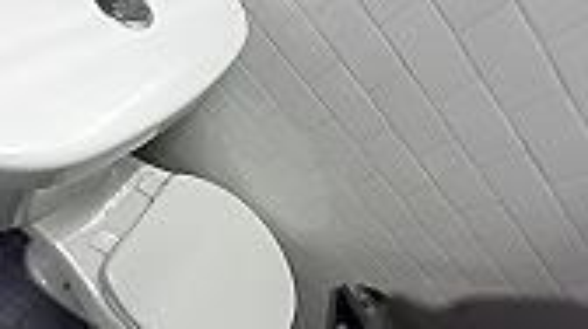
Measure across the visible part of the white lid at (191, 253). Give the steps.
True size ≈ 38.4 cm
Endpoints: (117, 253), (281, 253)
Size in the image = 281 - 117 = 164 px
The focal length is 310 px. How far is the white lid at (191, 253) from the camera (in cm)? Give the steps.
Distance = focal length * true size / size in the image = 310 * 38.4 / 164 = 72.6 cm
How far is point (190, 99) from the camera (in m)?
0.34
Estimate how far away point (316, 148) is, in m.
0.65
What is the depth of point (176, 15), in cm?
36.6
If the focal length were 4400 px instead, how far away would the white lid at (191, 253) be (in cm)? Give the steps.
Distance = focal length * true size / size in the image = 4400 * 38.4 / 164 = 1030.2 cm
